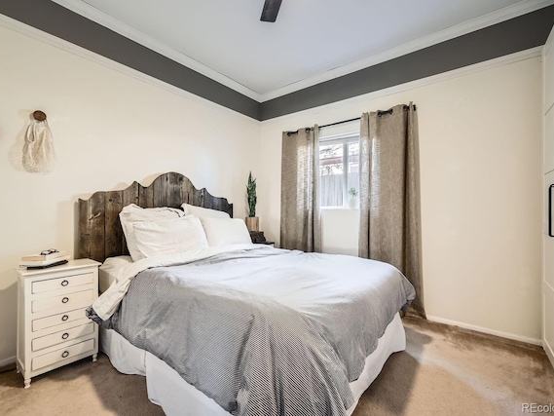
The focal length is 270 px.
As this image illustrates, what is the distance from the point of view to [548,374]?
6.06 feet

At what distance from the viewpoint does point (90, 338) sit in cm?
196

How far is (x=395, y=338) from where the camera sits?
2012 millimetres

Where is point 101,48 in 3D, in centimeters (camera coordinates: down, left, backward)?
(-148, 163, -245)

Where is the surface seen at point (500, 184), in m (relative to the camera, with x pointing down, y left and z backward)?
(-0.21, -2.03, -2.45)

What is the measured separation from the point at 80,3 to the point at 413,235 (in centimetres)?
374

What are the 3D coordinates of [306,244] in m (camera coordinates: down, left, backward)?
(0.49, -0.39, -3.61)

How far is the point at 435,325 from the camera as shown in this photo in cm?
264

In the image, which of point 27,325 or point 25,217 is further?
point 25,217

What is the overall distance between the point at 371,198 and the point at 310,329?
7.44 feet

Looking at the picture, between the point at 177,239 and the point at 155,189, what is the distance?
30.2 inches

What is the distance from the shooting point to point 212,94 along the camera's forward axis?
11.4 ft

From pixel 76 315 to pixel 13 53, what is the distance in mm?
2019

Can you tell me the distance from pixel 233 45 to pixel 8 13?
1.81 metres

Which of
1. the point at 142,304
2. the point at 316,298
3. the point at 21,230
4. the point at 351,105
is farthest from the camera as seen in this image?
the point at 351,105

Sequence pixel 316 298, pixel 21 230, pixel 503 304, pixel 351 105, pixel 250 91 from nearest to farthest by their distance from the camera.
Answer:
1. pixel 316 298
2. pixel 21 230
3. pixel 503 304
4. pixel 351 105
5. pixel 250 91

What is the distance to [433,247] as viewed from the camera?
277 cm

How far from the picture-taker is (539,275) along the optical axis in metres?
2.28

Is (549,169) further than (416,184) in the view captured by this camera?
No

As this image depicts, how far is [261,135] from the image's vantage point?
4.25 metres

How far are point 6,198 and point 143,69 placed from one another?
171 cm

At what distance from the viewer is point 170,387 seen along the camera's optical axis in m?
1.39
